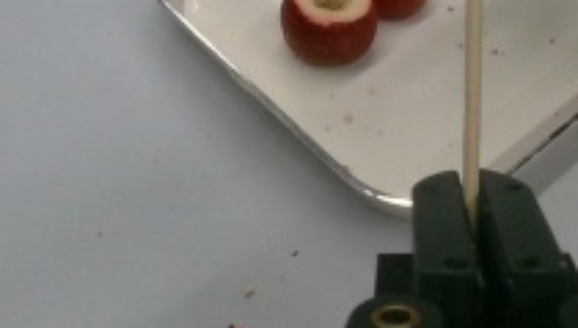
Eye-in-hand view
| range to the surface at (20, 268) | 171 millimetres |
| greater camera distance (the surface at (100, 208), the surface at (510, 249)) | The surface at (100, 208) |
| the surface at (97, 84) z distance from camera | 210 millimetres |
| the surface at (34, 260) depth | 173 millimetres |
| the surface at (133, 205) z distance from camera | 180 millimetres |
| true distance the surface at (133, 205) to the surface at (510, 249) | 127 millimetres |
